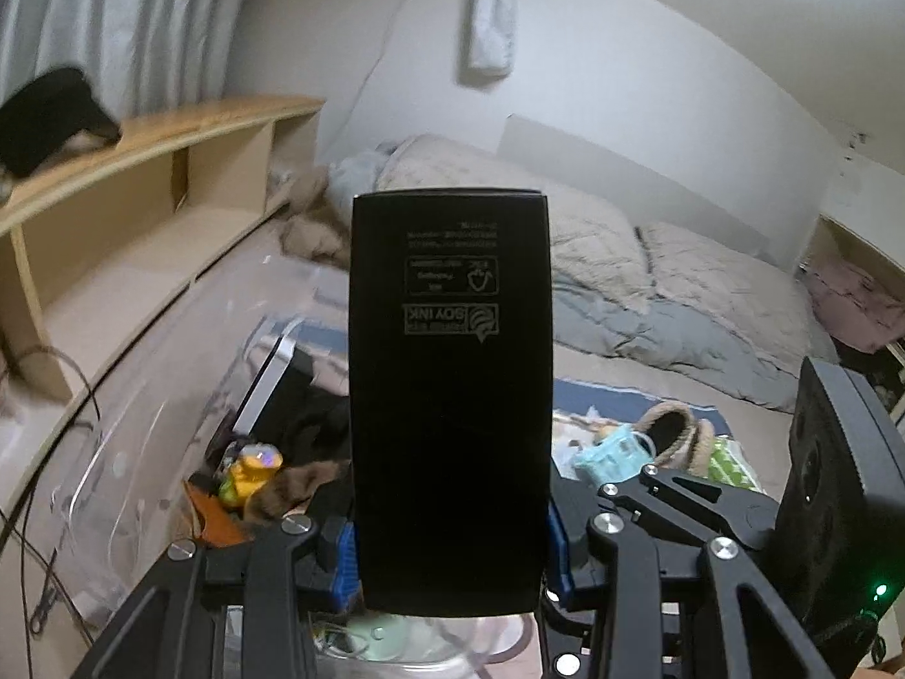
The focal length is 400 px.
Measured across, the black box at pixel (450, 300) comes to 0.04 m.
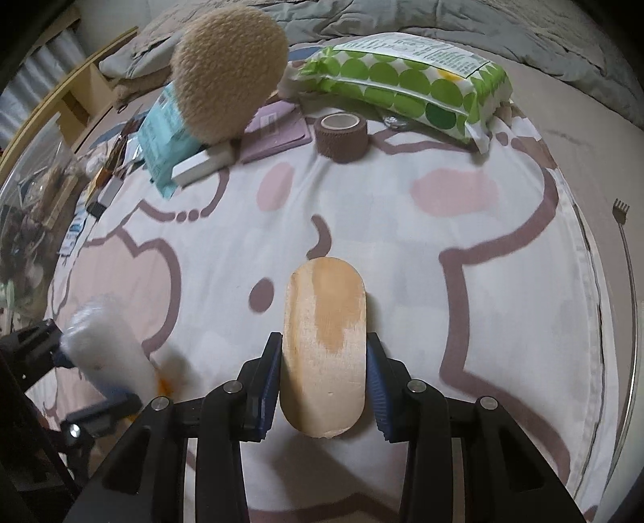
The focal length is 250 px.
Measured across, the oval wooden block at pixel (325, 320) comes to 0.04 m.
